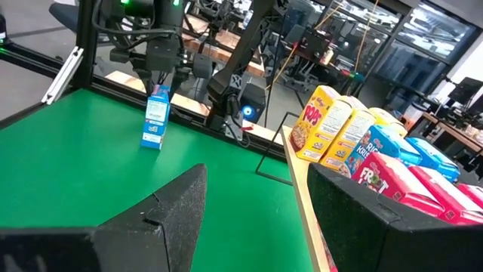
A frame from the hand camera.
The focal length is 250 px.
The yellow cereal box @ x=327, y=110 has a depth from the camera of 0.413 metres.
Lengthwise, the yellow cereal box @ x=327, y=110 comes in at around 0.131 metres.
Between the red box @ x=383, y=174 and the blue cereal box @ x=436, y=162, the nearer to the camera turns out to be the red box.
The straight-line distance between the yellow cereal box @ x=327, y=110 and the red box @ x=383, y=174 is 0.187 metres.
